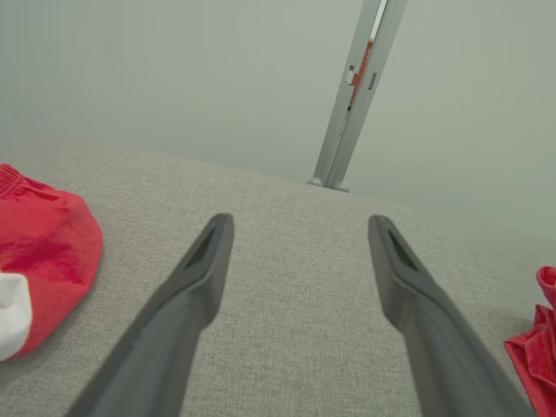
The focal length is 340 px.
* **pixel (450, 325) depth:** 7.0 centimeters
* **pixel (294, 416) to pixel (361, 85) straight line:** 65.3 centimeters
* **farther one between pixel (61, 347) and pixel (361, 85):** pixel (361, 85)
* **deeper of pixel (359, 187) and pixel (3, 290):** pixel (359, 187)
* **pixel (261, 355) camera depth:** 22.1 centimeters
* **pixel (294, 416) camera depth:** 19.4 centimeters
